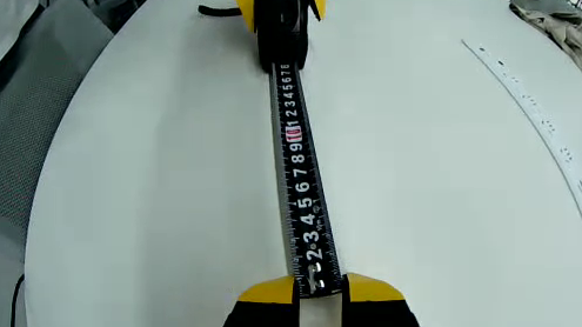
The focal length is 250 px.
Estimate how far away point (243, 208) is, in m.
0.148
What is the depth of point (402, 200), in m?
0.156
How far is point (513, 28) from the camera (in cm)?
39.2
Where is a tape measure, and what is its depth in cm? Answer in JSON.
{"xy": [316, 274], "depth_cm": 11.5}
